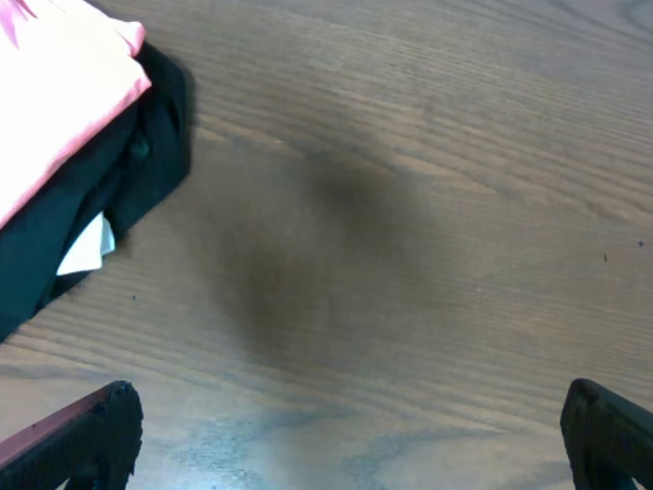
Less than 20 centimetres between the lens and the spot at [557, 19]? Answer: No.
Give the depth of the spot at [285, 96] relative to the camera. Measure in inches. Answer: Approximately 14.6 inches.
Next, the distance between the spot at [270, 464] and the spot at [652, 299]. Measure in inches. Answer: ~12.6 inches
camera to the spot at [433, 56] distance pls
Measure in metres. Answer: Roughly 0.401 metres from the viewpoint.
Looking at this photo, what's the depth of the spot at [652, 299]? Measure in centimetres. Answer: That's 34.5 centimetres.
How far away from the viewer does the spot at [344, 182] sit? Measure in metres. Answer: 0.350 metres.
